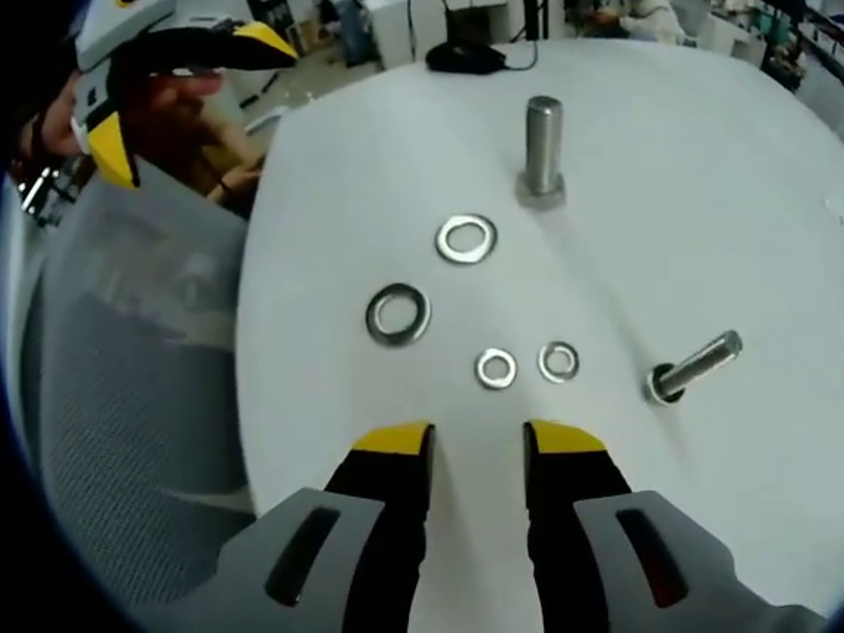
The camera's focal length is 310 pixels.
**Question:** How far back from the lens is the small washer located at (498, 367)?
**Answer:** 139 millimetres

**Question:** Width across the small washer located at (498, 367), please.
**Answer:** 19 millimetres

